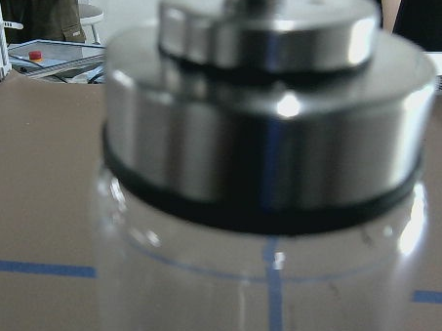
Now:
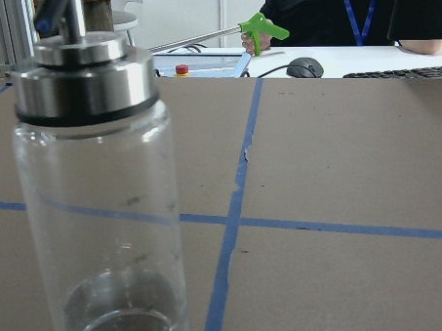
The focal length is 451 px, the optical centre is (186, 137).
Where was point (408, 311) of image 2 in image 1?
out of view
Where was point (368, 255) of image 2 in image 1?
out of view
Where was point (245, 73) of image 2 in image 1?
hidden
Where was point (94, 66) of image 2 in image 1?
moved
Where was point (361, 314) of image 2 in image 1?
out of view
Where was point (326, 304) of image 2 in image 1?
out of view
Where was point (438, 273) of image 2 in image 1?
out of view
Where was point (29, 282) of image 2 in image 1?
out of view
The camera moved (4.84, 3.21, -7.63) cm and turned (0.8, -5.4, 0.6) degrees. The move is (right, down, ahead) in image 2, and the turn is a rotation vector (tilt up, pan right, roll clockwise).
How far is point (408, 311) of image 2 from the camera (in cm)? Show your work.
Match in image 1: out of view, so can't triangulate
Depth by eye ≈ 26.2 cm
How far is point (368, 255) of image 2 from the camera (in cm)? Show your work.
Match in image 1: out of view, so can't triangulate
Depth by eye ≈ 31.0 cm
